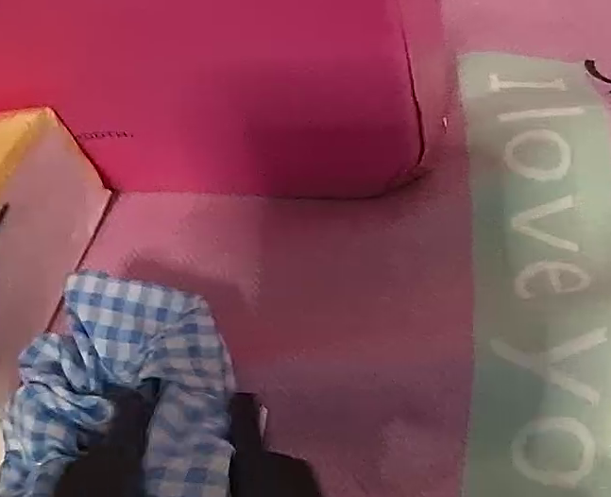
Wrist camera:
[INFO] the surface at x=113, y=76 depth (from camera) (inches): 5.7
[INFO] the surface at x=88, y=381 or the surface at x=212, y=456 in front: surface at x=212, y=456
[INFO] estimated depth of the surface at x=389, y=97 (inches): 5.3
